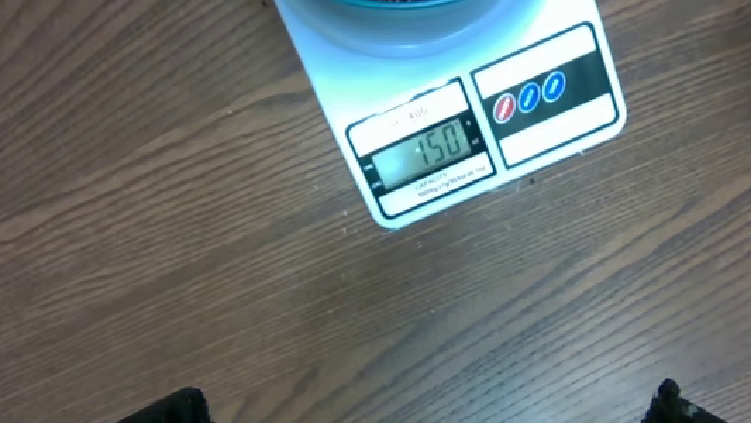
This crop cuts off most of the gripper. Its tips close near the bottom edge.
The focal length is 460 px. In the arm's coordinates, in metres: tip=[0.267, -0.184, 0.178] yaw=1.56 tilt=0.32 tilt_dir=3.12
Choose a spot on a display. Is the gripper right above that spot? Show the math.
Display: pixel (424, 147)
Where the gripper would land: (432, 266)
Offset right in the image ≈ -0.006 m
Offset up in the image ≈ 0.070 m
Image right, in the arm's axes = (cos(yaw), sin(yaw)) = (cos(1.56), sin(1.56)) = (0.011, 1.000)
Image up, in the arm's axes = (-sin(yaw), cos(yaw)) = (-1.000, 0.011)
Move = offset right × image right + offset up × image up = -0.006 × (0.011, 1.000) + 0.070 × (-1.000, 0.011) = (-0.070, -0.005) m
Goal = tip + move = (0.267, -0.184) + (-0.070, -0.005) = (0.197, -0.189) m
Distance to move = √((-0.070)² + (-0.005)²) = 0.070 m
Lined up (within 0.02 m)? 0.070 ≥ 0.02, so no
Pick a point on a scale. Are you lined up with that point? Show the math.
Scale: pixel (554, 129)
Where the gripper would land: (432, 266)
Offset right in the image ≈ 0.066 m
Offset up in the image ≈ 0.082 m
Image right, in the arm's axes = (cos(yaw), sin(yaw)) = (cos(1.56), sin(1.56)) = (0.011, 1.000)
Image up, in the arm's axes = (-sin(yaw), cos(yaw)) = (-1.000, 0.011)
Move = offset right × image right + offset up × image up = 0.066 × (0.011, 1.000) + 0.082 × (-1.000, 0.011) = (-0.081, 0.067) m
Goal = tip + move = (0.267, -0.184) + (-0.081, 0.067) = (0.186, -0.117) m
Distance to move = √((-0.081)² + 0.067²) = 0.105 m
Lined up (within 0.02 m)? 0.105 ≥ 0.02, so no
